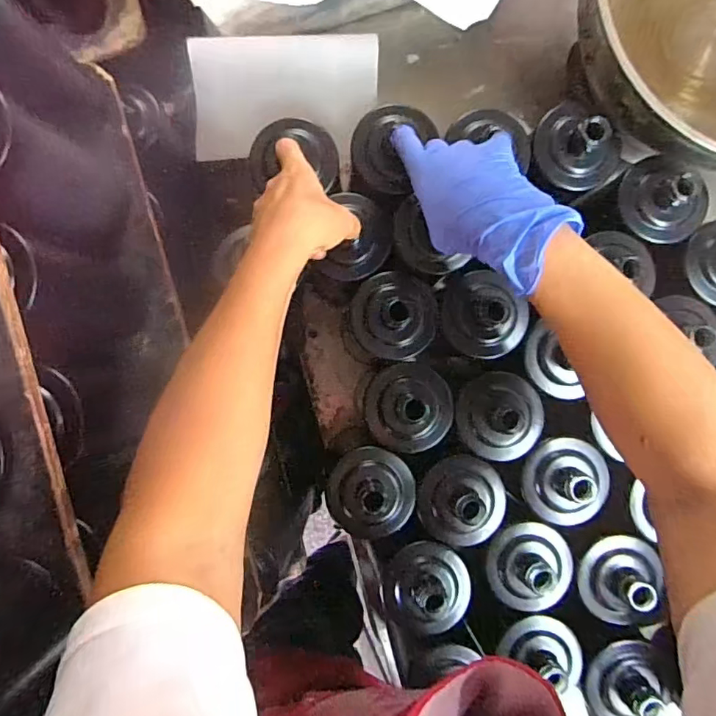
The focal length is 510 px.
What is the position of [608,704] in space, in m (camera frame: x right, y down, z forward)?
(0.215, 0.298, 0.453)

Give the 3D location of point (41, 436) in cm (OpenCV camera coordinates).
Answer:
(-17.9, 4.4, 28.2)

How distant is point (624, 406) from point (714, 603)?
0.101m

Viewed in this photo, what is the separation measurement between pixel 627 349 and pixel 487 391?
0.605 ft

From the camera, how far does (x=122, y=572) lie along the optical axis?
24.1 cm

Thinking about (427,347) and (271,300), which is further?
(427,347)

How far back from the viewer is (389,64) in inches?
25.18

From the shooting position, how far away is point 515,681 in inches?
11.12

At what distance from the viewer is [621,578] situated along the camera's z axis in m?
0.455

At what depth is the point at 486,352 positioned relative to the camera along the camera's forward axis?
1.529 feet

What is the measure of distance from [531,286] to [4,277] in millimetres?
312

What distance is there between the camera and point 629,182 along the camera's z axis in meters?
0.451

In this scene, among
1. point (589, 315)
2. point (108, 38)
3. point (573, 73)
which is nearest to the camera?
point (589, 315)

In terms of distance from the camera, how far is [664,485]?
0.951ft

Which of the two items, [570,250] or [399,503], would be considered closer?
[570,250]

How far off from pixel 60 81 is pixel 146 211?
124mm

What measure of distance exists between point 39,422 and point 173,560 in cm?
11.7

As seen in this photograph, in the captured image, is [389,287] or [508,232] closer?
[508,232]

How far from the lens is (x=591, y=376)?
30.4 cm

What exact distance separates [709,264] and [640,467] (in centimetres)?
25.4

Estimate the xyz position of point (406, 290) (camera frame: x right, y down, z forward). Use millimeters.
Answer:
(44, -62, 458)

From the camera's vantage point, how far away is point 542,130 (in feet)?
1.484

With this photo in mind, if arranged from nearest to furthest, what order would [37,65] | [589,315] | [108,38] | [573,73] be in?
[589,315], [37,65], [573,73], [108,38]
